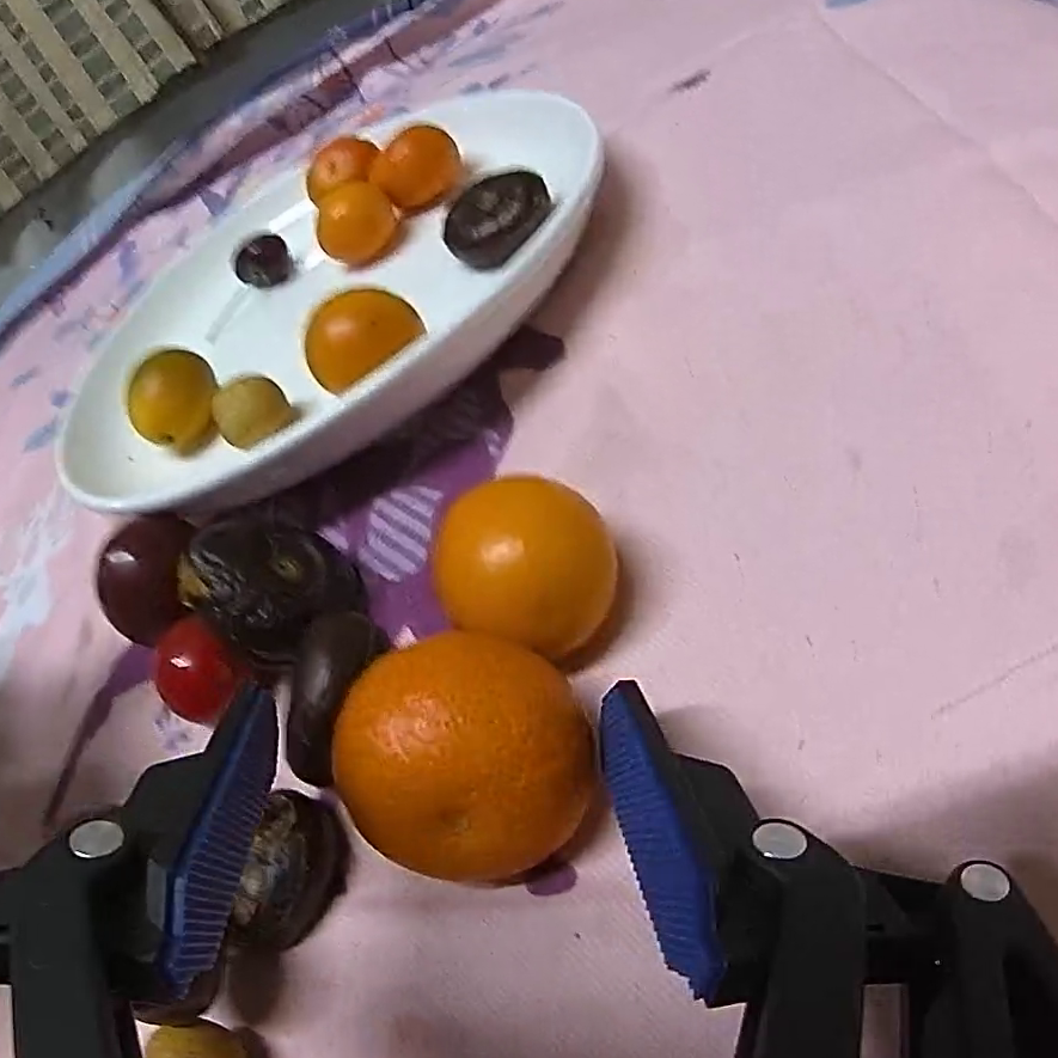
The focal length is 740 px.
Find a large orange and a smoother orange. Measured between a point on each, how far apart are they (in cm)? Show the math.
Large orange: at (464, 741), depth ≈ 11.2 cm
Smoother orange: at (524, 563), depth ≈ 13.5 cm
Difference across the image ≈ 2.9 cm
Depth difference = 13.5 - 11.2 = 2.3 cm
Total distance = √(difference across the image² + depth difference²) = √(2.9² + 2.3²) = 3.7 cm
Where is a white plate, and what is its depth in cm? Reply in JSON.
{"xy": [197, 310], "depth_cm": 36.2}
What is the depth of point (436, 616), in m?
0.18
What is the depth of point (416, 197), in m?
0.31
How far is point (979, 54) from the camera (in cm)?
18.9
